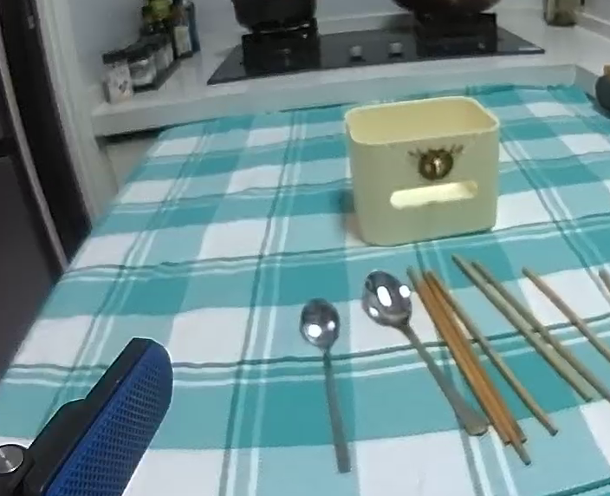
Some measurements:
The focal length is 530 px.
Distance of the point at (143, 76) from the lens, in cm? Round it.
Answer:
~113 centimeters
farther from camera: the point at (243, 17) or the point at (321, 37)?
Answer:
the point at (321, 37)
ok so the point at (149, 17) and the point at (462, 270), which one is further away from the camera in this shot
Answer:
the point at (149, 17)
